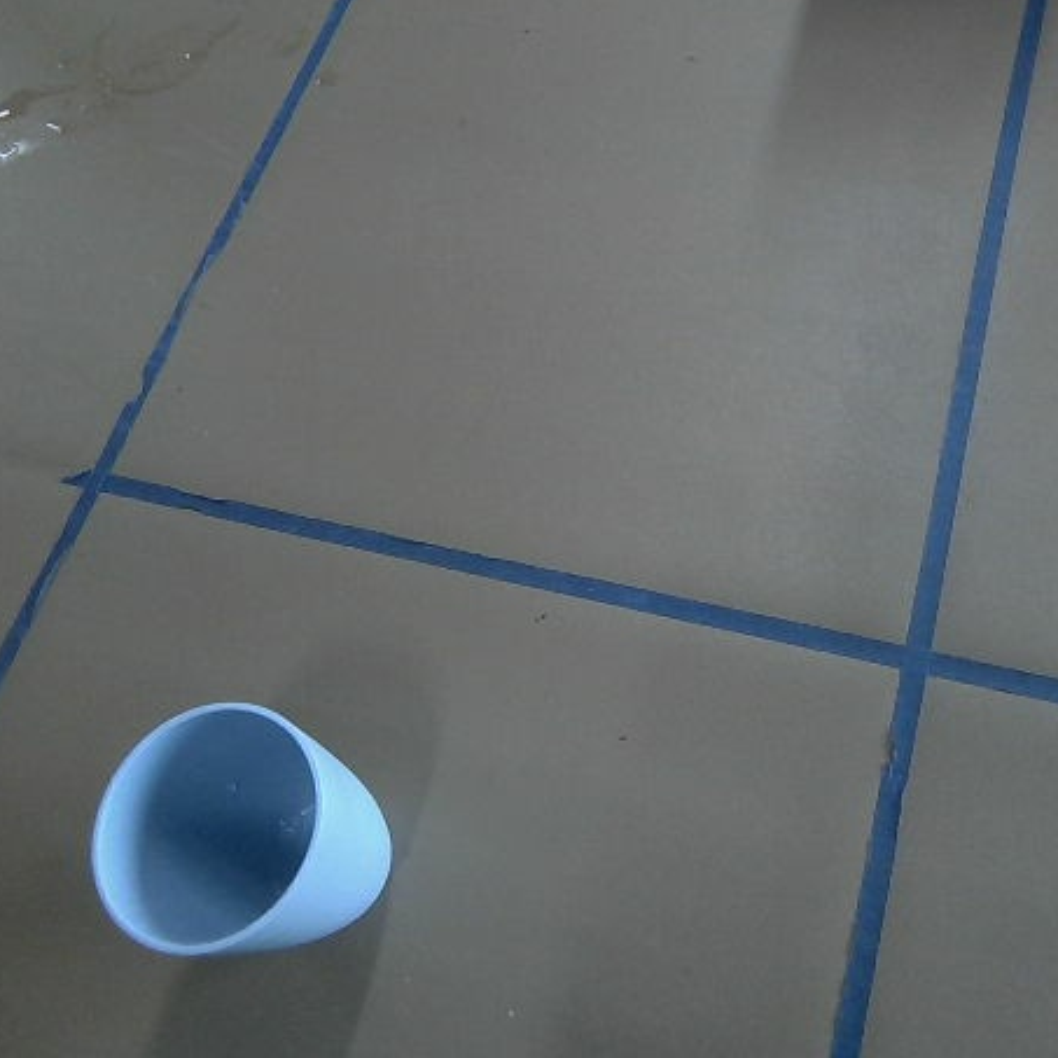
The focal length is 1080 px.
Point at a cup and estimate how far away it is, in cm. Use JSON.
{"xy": [241, 841], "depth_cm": 43.5}
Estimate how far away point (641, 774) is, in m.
0.438
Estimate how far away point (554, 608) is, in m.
0.473
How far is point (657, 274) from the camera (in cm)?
54.0
